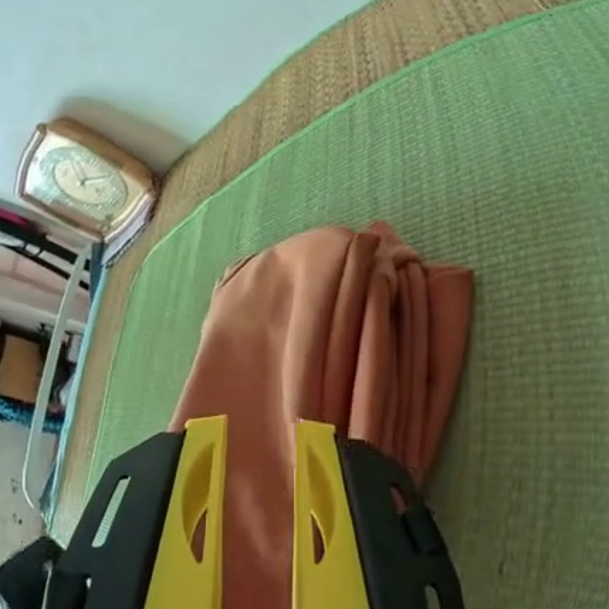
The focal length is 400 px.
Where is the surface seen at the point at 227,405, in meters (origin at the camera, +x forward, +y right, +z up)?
(0.332, -0.066, -0.085)

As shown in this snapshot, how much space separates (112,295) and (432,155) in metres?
0.951

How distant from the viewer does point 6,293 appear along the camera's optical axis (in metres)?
1.953

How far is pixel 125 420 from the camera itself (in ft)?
2.297

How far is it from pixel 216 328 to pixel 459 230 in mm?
240

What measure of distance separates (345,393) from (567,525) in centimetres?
16.9

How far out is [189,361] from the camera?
0.591 metres

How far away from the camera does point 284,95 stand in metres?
0.708

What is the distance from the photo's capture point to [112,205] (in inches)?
44.19

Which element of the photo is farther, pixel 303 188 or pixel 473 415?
pixel 303 188

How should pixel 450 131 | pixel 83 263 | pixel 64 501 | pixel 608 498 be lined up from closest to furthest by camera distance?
1. pixel 608 498
2. pixel 450 131
3. pixel 64 501
4. pixel 83 263

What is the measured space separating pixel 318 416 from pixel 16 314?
8.690 ft

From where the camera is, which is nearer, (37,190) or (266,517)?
(266,517)

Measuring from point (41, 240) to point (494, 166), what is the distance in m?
1.491

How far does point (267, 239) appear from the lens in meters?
0.560

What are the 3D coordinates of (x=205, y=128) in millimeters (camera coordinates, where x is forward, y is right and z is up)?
(947, -227, 443)

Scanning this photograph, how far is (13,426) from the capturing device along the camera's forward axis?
2605 mm

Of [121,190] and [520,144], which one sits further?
[121,190]

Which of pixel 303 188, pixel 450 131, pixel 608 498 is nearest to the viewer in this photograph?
pixel 608 498

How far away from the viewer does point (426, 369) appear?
0.270 meters

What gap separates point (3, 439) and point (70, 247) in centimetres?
230.9

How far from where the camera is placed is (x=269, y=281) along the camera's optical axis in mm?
371

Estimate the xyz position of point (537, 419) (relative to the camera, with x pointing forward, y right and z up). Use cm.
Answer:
(22.9, 15.3, -6.4)
